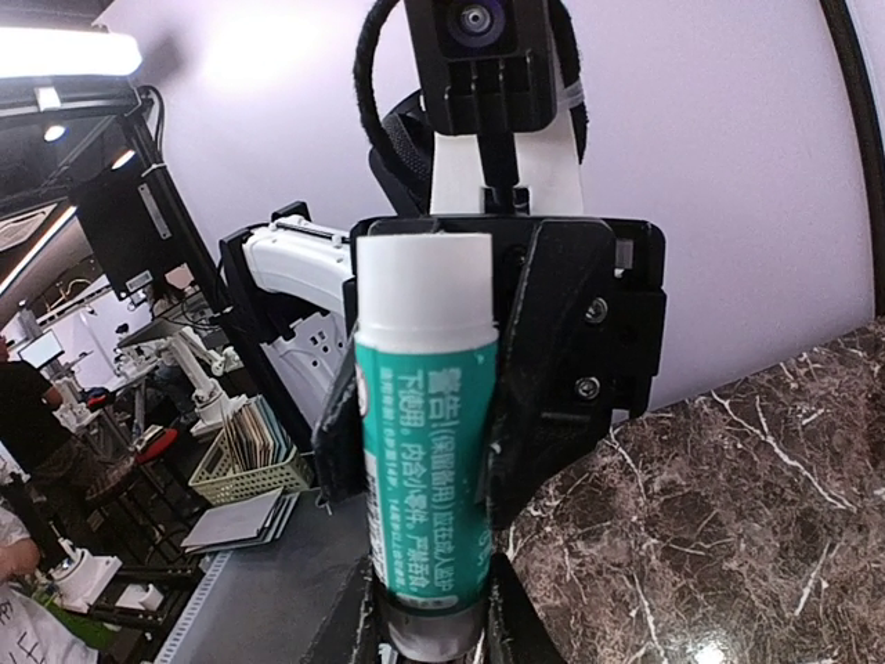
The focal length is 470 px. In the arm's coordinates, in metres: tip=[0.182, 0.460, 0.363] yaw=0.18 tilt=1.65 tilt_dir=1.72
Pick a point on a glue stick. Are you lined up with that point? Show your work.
Glue stick: pixel (425, 335)
Where the gripper would land, going straight down: (431, 573)
Offset right in the image ~ 0.021 m
Offset up in the image ~ -0.007 m (measured parallel to the ground, though from here the point appears above the landing spot)
Image right, in the arm's axes = (cos(yaw), sin(yaw)) = (cos(0.18), sin(0.18)) = (0.984, 0.179)
Image up, in the arm's axes = (-sin(yaw), cos(yaw)) = (-0.179, 0.984)
Move = offset right * image right + offset up * image up = 0.021 * (0.984, 0.179) + (-0.007) * (-0.179, 0.984) = (0.022, -0.003) m
Goal = tip + move = (0.182, 0.460) + (0.022, -0.003) = (0.204, 0.457) m
Distance to move = sqrt(0.022**2 + (-0.003)**2) = 0.022 m
Lined up (within 0.02 m)? 0.022 >= 0.02, so no
